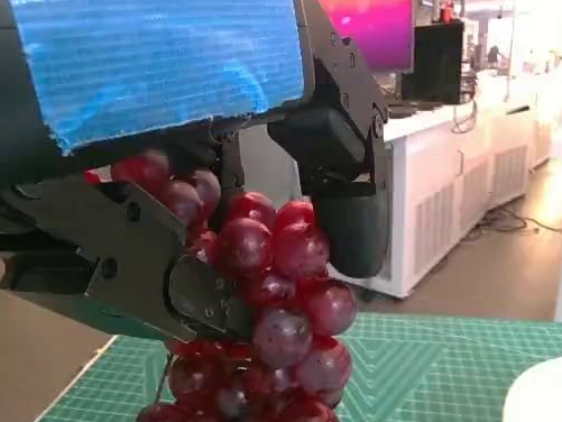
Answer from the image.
the point at (384, 321) depth value (centimetres): 41.4
dist the point at (116, 379) to the point at (357, 340) (centimetres): 19.9
camera range to the point at (506, 339) (centimetres): 37.2
farther target (the point at (418, 381), the point at (357, 340)): point at (357, 340)
measured depth of the point at (453, 356) (centimetres): 35.7
Euclidean distance the point at (384, 321) to the point at (163, 360) (centimetres): 20.0
